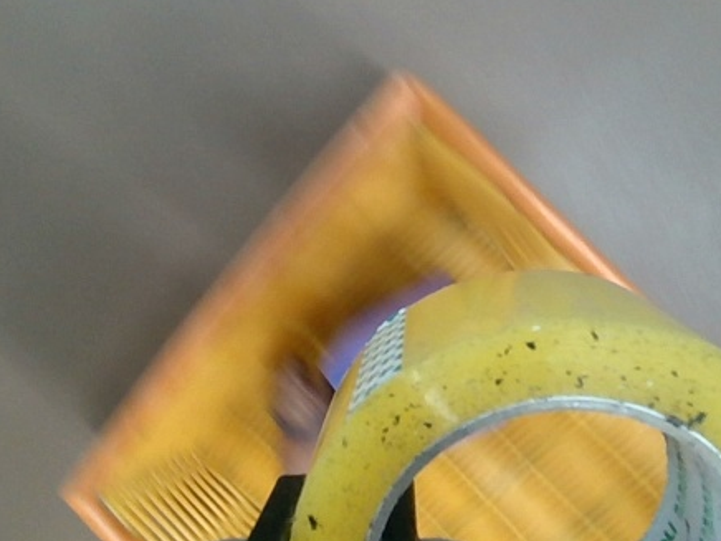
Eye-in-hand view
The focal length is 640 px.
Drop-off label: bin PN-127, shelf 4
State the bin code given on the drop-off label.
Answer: The bin code is PN-127.
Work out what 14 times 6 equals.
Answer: 84
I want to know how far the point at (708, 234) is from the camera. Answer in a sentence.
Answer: Looking through the camera, the point at (708, 234) is about 31.8cm away.
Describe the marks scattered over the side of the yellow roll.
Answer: small dark specks
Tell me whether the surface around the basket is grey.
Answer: yes, it's grey
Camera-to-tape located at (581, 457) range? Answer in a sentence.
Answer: From where the picture was taken, the tape located at (581, 457) is about 34.6cm away.
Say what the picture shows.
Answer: A roll of clear yellowish tape is held close to the camera above a blurry orange basket on a grey surface, with a purple object partly visible inside the basket.
